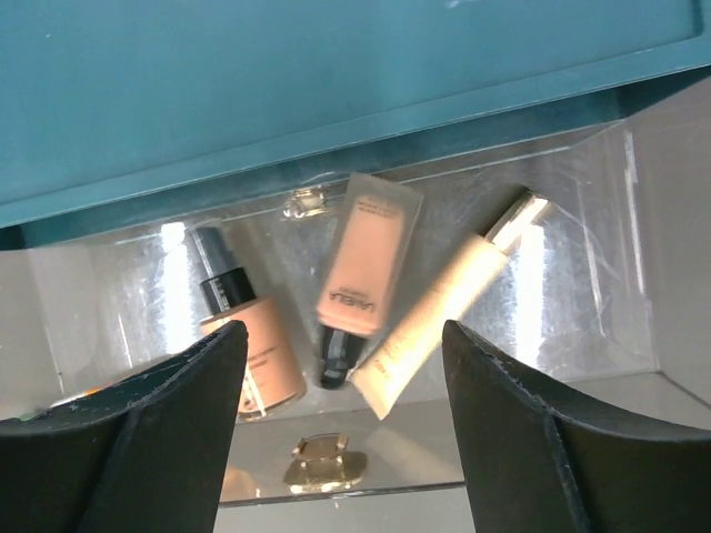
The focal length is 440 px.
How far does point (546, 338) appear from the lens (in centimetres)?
29.5

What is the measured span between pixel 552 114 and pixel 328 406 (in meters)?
0.239

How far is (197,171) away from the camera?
153 mm

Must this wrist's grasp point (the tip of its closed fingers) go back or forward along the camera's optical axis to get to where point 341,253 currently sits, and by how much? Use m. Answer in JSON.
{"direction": "forward", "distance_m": 0.056}

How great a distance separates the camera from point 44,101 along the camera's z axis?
15.9cm

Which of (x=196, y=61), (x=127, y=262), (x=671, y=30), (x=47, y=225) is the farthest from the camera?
(x=127, y=262)

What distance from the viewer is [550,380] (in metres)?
0.094

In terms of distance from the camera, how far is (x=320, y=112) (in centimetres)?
14.4

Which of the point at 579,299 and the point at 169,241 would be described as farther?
the point at 169,241

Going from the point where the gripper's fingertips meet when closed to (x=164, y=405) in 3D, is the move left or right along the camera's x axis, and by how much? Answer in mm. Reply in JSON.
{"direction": "left", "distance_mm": 32}

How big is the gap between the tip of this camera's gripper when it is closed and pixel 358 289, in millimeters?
56

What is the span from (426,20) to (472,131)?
0.082 m

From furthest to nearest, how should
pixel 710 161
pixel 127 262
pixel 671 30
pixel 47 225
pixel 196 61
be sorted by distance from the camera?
pixel 127 262 > pixel 710 161 > pixel 47 225 > pixel 196 61 > pixel 671 30

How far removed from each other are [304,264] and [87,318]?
185 mm

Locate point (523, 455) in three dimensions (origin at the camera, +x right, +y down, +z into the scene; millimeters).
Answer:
(31, 34, 79)

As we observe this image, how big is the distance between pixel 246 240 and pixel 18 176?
0.161 meters

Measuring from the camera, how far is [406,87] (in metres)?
0.140

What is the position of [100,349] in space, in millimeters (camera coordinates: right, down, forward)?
(-203, 63, 344)

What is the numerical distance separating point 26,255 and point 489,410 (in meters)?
0.388

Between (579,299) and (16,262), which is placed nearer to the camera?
(579,299)

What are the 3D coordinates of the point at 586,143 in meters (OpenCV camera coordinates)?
(0.149, -0.082, 0.279)

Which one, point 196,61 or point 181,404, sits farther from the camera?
point 196,61

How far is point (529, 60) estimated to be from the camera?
0.134 metres

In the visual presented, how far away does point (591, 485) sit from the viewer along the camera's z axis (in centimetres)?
5.8

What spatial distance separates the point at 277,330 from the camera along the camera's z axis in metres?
0.215

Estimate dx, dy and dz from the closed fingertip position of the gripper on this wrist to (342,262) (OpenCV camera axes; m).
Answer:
(-0.002, -0.024, 0.056)

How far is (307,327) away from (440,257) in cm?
10.8
